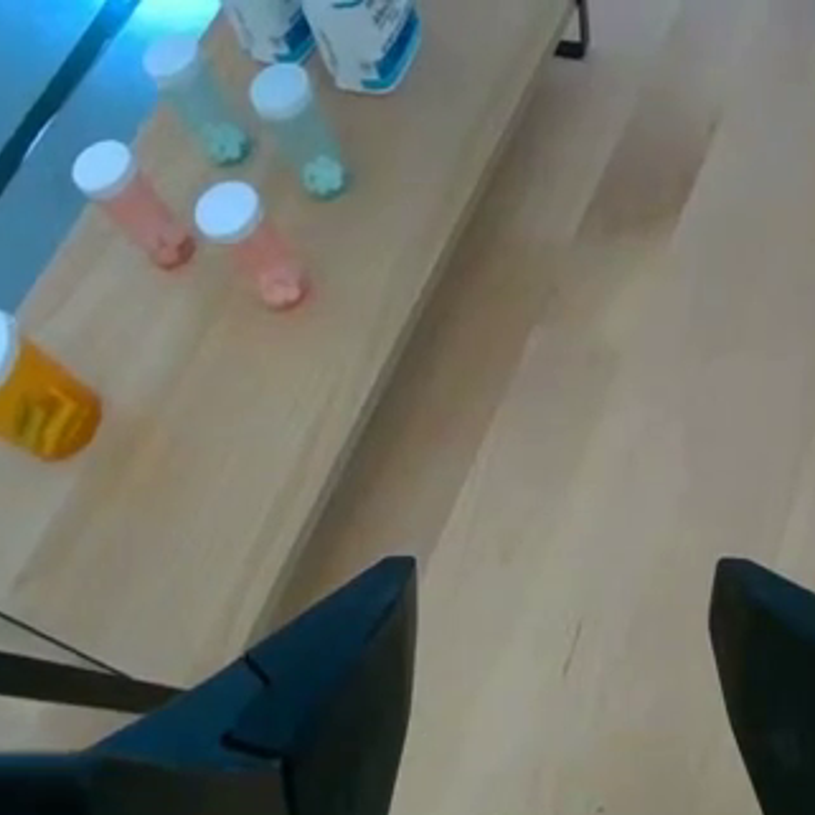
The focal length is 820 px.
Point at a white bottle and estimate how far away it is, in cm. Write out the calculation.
Pixel: (371, 62)
Edge pixels: (321, 46), (417, 46)
Size in the image = 417 - 321 = 96 px
Real size ≈ 4.9 cm
Depth = focal length · real size / size in the image = 820 · 4.9 / 96 = 41.9 cm
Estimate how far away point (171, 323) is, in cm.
38.9
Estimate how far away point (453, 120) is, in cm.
40.7
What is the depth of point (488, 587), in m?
0.36
